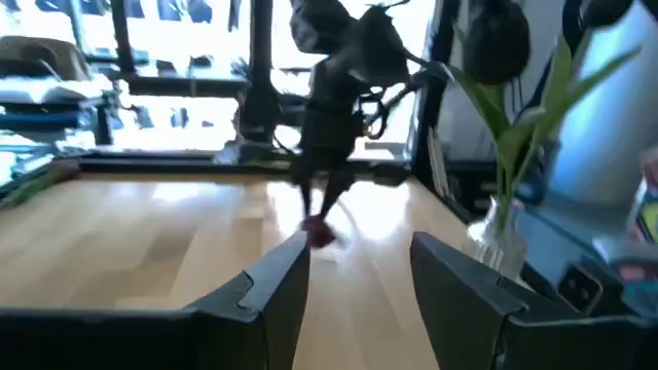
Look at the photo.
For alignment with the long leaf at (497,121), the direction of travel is right.
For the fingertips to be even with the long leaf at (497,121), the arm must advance 14 cm.
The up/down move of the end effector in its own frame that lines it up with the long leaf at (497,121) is 2 cm up.
